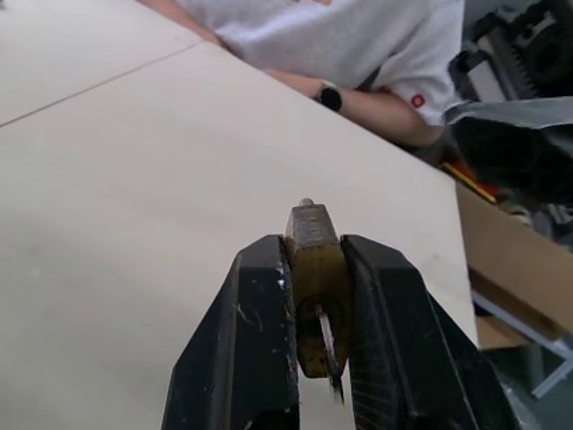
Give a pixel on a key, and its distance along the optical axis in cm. column 329, row 355, 8.6 cm
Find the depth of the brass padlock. I'd estimate 9.0 cm.
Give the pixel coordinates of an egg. I can't find the egg in this picture.
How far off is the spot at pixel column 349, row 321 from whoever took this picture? It's roughly 9.0 cm from the lens.
